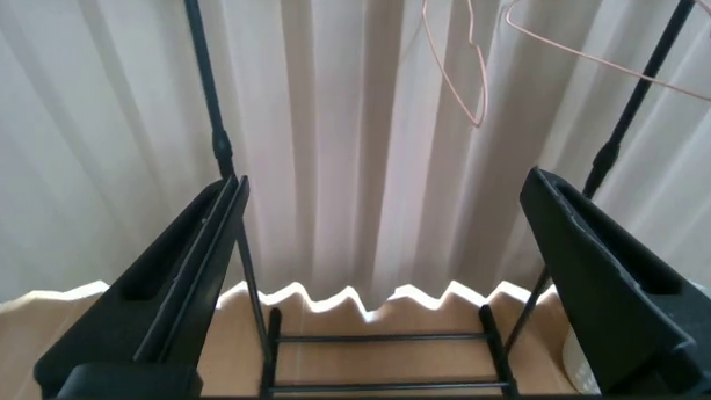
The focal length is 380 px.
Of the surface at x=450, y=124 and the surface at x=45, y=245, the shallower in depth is the surface at x=450, y=124.
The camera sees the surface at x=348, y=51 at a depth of 84.5 cm.
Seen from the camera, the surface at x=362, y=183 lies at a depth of 108.0 cm.
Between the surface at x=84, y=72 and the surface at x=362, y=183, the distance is 71.9 cm.
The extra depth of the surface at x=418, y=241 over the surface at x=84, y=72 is 41.1 cm.
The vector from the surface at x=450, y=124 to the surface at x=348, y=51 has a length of 32.0 cm.
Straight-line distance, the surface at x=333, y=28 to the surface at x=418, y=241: 74.4 cm.
